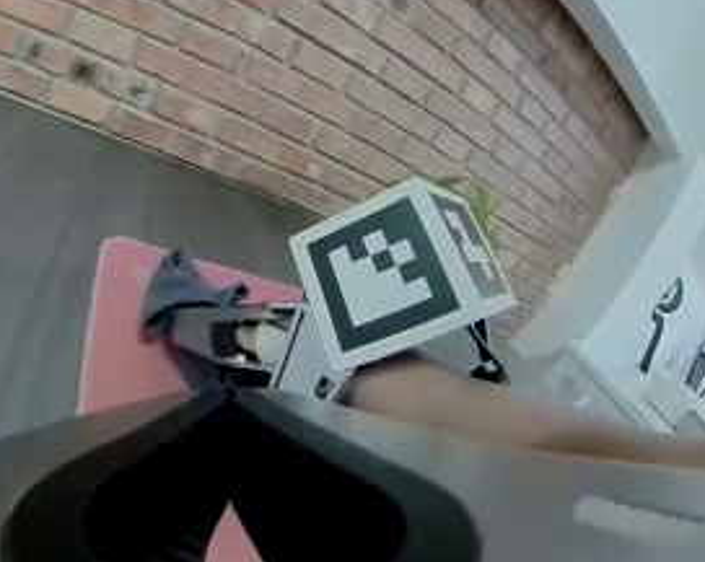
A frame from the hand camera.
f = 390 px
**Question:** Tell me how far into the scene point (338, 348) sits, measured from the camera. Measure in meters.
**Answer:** 0.167

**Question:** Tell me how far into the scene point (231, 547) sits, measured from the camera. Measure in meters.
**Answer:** 0.197

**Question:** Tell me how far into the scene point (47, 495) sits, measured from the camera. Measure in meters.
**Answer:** 0.049

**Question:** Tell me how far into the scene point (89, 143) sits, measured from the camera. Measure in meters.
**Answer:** 0.465

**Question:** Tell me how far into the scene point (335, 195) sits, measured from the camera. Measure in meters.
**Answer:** 0.804

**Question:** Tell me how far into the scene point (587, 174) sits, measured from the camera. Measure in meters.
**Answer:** 1.155

